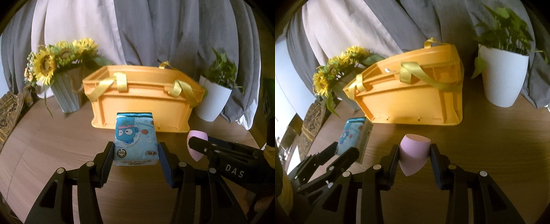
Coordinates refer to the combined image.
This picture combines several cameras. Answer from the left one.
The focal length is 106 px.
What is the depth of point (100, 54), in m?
0.36
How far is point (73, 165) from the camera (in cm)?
19.2
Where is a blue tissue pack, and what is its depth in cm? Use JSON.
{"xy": [135, 139], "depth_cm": 11.6}
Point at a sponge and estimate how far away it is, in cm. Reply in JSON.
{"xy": [197, 156], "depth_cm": 13.6}
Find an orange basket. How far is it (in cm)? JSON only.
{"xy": [142, 105], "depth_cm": 24.3}
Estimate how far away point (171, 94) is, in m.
0.21
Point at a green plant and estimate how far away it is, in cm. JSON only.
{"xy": [214, 101], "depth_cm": 28.4}
